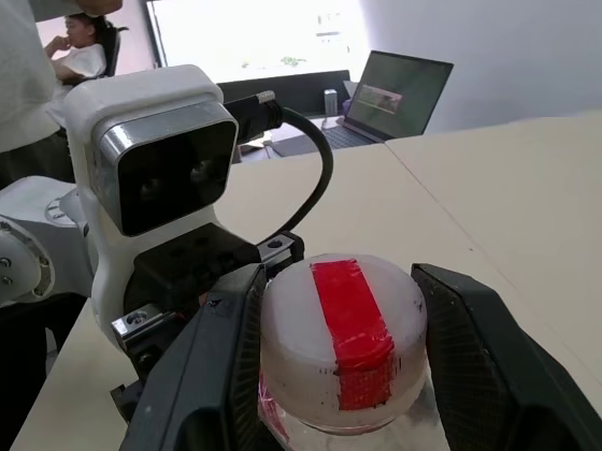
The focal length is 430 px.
Question: Please give distance of the spot at (415, 87) from the spot at (169, 291). [cm]
Answer: It comes to 101.0cm.

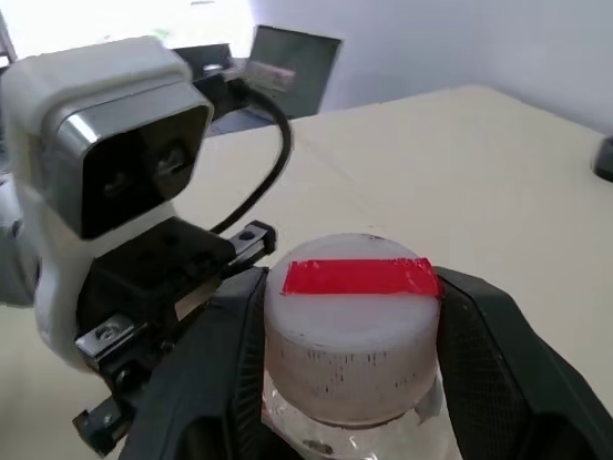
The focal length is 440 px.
Question: Please give distance of the spot at (435, 312) from the spot at (99, 326). [cm]
Answer: It comes to 10.4cm.

